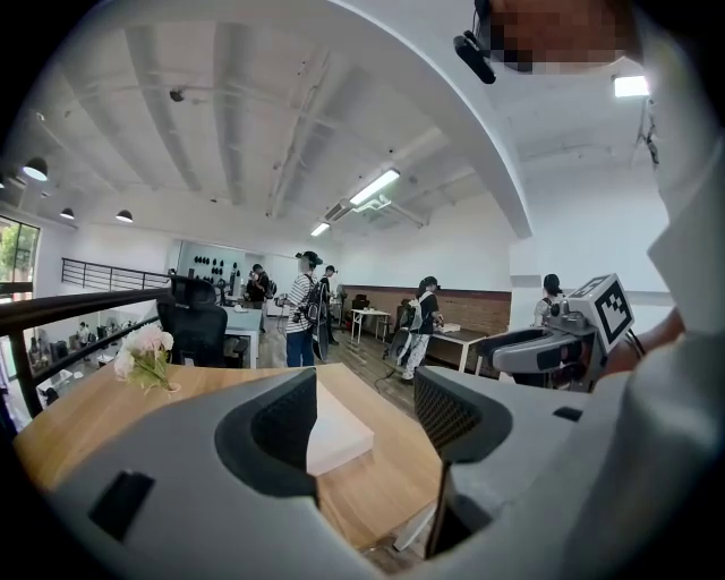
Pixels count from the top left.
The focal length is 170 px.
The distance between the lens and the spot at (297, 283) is 1.79 m.
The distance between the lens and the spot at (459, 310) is 2.80 m.
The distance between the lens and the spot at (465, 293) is 2.74 m.
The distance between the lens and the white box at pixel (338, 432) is 0.36 m.
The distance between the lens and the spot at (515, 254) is 1.83 m.
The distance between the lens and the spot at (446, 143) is 1.78 m.
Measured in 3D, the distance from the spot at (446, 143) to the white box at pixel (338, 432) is 2.96 m.
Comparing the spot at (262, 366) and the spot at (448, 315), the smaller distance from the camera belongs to the spot at (262, 366).
